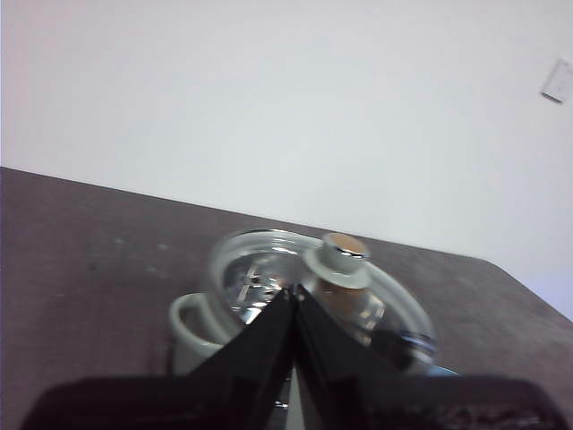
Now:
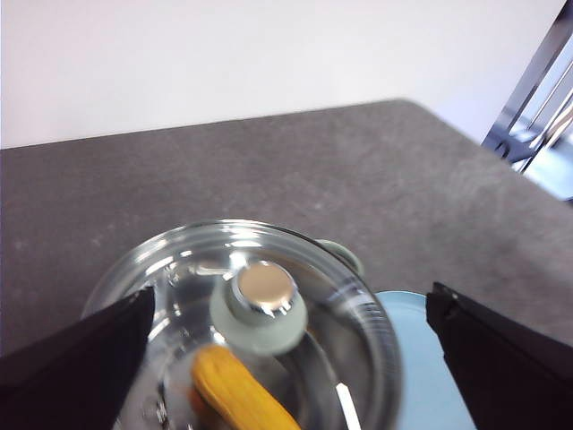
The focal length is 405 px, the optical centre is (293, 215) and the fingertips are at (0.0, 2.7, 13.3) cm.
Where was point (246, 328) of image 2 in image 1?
[328, 268]
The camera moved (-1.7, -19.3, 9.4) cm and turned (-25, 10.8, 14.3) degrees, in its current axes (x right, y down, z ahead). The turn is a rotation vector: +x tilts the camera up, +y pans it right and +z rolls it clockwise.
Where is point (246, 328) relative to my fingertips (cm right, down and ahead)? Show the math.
Same point in image 1: (328, 268)
Lens distortion: small
With the camera's turn undone = (328, 268) rotated by (25, -10.8, -14.3) degrees = (240, 87)
Disparity in y = 87 - 328 = -241 px
Pixels from centre = 87 - 215 = -128 px
Depth = (focal length × move down - pixels from centre × move ahead) / disparity = (405 × (-19.3) - (-128) × 9.4) / (-241) = (-7816.5 - (-1203.2)) / (-241) = -6613.3 / (-241) = 27.4 cm
Right of the camera = (x - centre x) × depth / focal length = (246 - 293) × 27.4 / 405 = -3.2 cm
Down from the camera = (y - centre y) × depth / focal length = (328 - 215) × 27.4 / 405 = 7.6 cm
From the fingertips = (right, down, depth) - fingertips = (-3.2, 7.6, 27.4) - (0.0, 2.7, 13.3) = (-3.2, 4.9, 14.1) cm
Is that point where the fingertips would close? no
